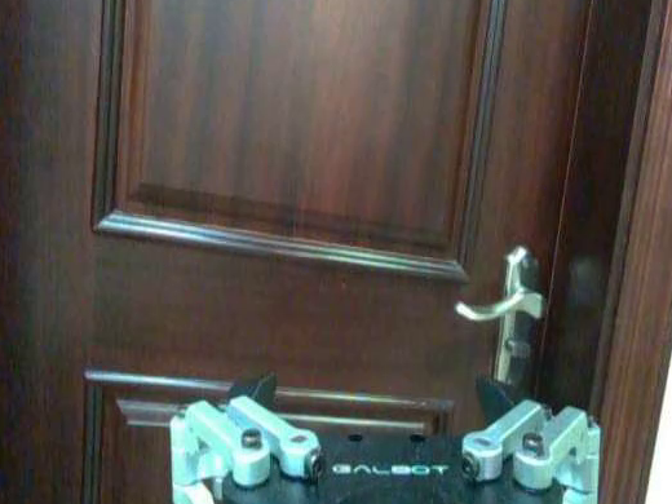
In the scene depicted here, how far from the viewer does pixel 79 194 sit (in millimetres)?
475

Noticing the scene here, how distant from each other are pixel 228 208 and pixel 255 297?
0.278ft

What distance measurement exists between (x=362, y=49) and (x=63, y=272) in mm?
386

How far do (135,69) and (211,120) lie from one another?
0.088m

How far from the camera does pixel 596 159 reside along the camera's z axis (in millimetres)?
489

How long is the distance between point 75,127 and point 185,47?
134 mm

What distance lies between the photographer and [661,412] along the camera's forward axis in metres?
0.450

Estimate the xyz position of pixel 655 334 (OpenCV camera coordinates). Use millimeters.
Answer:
(352, 68, 445)

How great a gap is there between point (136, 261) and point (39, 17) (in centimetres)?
21.1

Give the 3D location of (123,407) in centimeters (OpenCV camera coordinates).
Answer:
(-24.7, 13.6, 50.7)

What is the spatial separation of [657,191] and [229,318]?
488 mm

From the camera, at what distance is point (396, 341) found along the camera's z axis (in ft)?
1.757

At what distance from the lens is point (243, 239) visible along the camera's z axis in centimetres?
50.0

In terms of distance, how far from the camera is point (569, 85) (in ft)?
1.718

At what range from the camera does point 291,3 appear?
479 millimetres

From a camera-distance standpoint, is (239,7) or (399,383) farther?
(399,383)

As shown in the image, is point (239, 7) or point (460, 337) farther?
point (460, 337)

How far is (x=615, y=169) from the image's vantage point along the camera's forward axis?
46.4 cm

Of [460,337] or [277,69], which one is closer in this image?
[277,69]

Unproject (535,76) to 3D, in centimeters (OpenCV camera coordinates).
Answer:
(25.3, -16.6, 51.8)

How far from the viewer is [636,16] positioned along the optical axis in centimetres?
45.0
